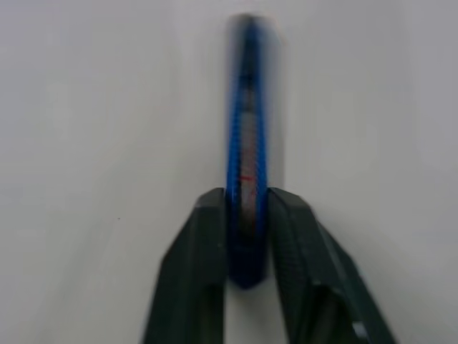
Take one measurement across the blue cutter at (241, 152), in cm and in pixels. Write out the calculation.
Physical span ~ 1.3 cm
Edges: (227, 152), (265, 152)
Span in pixels = 265 - 227 = 38 px
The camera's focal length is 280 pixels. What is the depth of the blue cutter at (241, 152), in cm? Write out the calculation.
Depth = focal length * physical span / span in pixels = 280 * 1.3 / 38 = 9.6 cm
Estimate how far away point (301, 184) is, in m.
0.108
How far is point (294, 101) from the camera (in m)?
0.121
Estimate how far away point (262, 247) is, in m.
0.090
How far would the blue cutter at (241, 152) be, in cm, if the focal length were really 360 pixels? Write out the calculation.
Depth = focal length * physical span / span in pixels = 360 * 1.3 / 38 = 12.3 cm
